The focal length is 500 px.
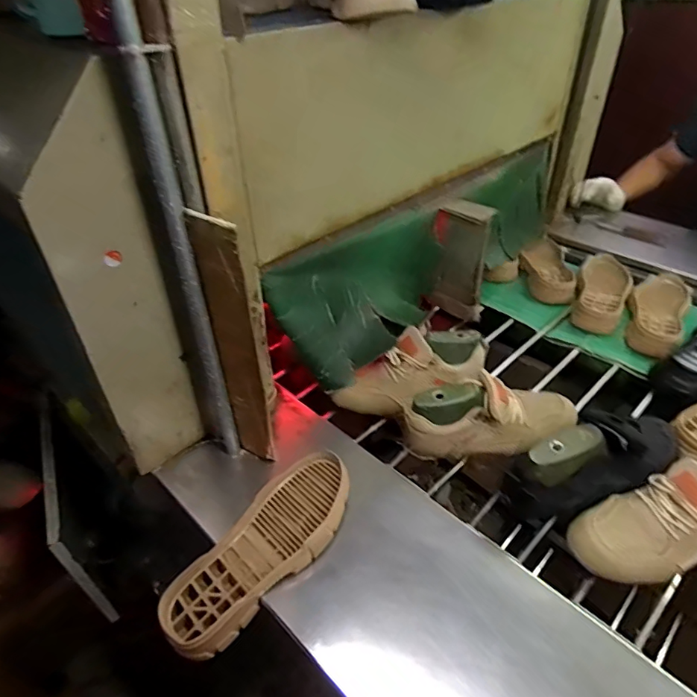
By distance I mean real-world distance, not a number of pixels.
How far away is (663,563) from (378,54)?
73.6 centimetres

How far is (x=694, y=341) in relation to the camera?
2.927ft

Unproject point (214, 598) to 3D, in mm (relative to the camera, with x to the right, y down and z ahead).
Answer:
(-148, 276, 548)

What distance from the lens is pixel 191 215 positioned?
499 mm

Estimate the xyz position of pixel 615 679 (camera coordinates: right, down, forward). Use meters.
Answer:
(0.252, 0.313, 0.475)

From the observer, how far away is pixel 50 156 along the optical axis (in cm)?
43.5

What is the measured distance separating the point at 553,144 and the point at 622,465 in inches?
30.98

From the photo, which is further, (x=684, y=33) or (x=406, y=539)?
(x=684, y=33)

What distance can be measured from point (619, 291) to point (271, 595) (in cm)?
85.5

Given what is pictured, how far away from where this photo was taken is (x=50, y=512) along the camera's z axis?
0.784 m

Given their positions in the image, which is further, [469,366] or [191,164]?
[469,366]

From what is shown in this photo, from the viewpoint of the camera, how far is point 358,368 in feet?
2.608

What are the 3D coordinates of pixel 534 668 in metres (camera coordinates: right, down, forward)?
(0.181, 0.311, 0.488)

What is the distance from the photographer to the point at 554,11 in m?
0.855

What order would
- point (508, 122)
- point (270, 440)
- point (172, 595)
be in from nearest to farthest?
point (172, 595), point (270, 440), point (508, 122)

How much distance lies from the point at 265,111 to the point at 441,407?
1.454 feet

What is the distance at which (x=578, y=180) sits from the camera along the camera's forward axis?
120.2cm

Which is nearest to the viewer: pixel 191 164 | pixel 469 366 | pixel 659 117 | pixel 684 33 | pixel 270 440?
pixel 191 164

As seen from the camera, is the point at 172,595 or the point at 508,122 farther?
the point at 508,122

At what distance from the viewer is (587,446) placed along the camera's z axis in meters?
0.608

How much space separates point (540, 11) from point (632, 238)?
0.629m

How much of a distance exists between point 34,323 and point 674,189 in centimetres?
181.5

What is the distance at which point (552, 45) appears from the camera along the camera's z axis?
913 mm
